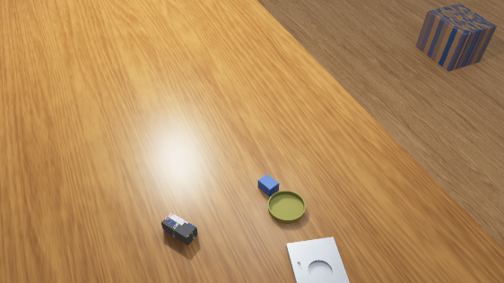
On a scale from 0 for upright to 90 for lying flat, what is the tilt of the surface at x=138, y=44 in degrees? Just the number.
90
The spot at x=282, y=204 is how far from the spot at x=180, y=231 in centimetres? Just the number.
20
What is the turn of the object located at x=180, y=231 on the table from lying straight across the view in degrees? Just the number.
34
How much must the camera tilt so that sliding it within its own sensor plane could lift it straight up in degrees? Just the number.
44
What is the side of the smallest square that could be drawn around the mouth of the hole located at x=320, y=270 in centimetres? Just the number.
4
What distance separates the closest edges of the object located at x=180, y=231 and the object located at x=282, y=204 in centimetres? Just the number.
14
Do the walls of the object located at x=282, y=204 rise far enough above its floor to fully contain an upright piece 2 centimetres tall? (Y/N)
N.
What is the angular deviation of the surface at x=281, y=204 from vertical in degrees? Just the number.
90
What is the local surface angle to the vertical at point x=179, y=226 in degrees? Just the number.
90
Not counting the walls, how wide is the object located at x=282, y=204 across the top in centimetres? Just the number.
7
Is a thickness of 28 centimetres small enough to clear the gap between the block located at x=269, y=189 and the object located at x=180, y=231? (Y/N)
N.
